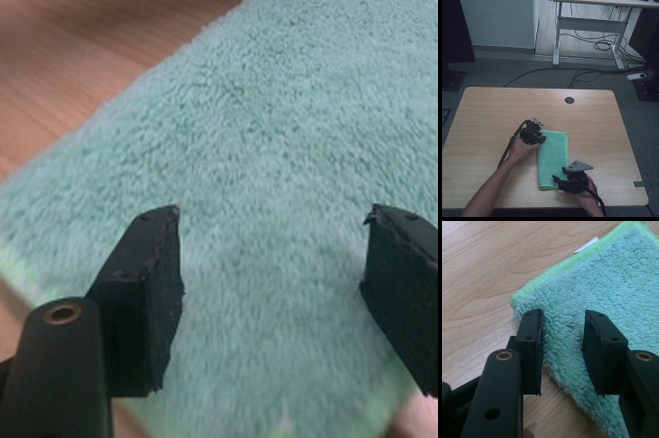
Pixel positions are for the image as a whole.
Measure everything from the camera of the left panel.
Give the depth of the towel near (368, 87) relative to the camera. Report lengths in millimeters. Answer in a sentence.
The towel near (368, 87) sits 143 millimeters from the camera.
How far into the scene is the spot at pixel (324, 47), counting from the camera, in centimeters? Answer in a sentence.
The spot at pixel (324, 47) lies at roughly 16.3 centimeters from the camera.
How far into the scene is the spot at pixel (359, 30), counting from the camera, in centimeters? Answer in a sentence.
The depth of the spot at pixel (359, 30) is 16.5 centimeters.
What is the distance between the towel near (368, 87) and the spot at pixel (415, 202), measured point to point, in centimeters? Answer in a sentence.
A string stretched from the towel near (368, 87) to the spot at pixel (415, 202) would measure 5.5 centimeters.
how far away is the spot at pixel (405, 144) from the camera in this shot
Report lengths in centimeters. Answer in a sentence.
Measured from the camera, the spot at pixel (405, 144) is 12.1 centimeters away.
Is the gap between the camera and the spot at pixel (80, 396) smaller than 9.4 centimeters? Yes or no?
Yes.
